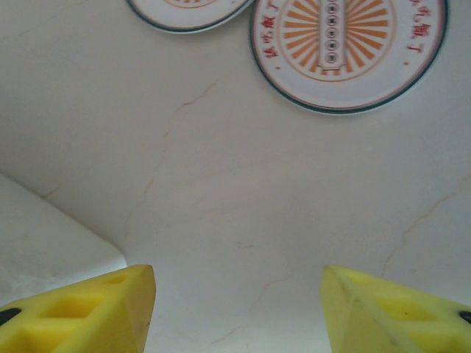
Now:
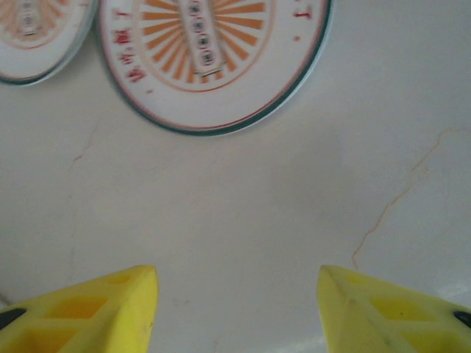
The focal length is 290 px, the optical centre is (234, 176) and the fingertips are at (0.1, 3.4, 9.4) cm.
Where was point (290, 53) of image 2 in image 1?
[398, 72]
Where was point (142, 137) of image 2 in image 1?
[256, 100]
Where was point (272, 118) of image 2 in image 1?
[369, 114]
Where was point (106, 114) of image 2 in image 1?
[230, 75]
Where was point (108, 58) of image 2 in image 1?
[253, 33]
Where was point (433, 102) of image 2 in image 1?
out of view
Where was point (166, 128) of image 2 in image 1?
[284, 95]
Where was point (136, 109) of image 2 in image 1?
[266, 76]
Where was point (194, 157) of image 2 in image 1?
[296, 126]
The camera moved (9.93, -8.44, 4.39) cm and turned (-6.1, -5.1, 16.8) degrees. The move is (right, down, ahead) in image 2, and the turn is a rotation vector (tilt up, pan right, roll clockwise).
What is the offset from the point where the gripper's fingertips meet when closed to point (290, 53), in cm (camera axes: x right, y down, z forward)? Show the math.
Same point in image 1: (398, 72)
Lens distortion: small
Without the rotation = (398, 72) rotated by (6.1, 5.1, -16.8) degrees = (397, -24)
Disparity in x = 397 − 290 = 107 px
Pixels from centre = 397 − 234 = 163 px
Depth = (focal length × move right − pixels from centre × move ahead) ÷ disparity = (290 × 9.93 − 163 × 4.39) ÷ 107 = (2879.7 − 715.57) ÷ 107 = 2164.13 ÷ 107 = 20.2 cm
Right of the camera ≈ 4.0 cm
Down from the camera ≈ -8.7 cm
Offset = (right, down, depth) − fingertips = (4.0, -8.7, 20.2) − (0.1, 3.4, 9.4) = (3.9, -12.1, 10.8) cm
If I closed now, would that point be between the fingertips? no
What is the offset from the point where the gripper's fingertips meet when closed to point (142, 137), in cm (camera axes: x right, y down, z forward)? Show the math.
Same point in image 1: (256, 100)
Lens distortion: small
Without the rotation = (256, 100) rotated by (6.1, 5.1, -16.8) degrees = (254, 58)
Disparity in x = 254 − 142 = 112 px
Pixels from centre = 254 − 234 = 20 px
Depth = (focal length × move right − pixels from centre × move ahead) ÷ disparity = (290 × 9.93 − 20 × 4.39) ÷ 112 = (2879.7 − 87.8) ÷ 112 = 2791.9 ÷ 112 = 24.9 cm
Right of the camera = (x − centre x) × depth ÷ focal length = (142 − 234) × 24.9 ÷ 290 = -7.9 cm
Down from the camera = (y − centre y) × depth ÷ focal length = (137 − 176) × 24.9 ÷ 290 = -3.3 cm
Offset = (right, down, depth) − fingertips = (-7.9, -3.3, 24.9) − (0.1, 3.4, 9.4) = (-8.0, -6.7, 15.5) cm
If I closed now, would that point be between the fingertips? no
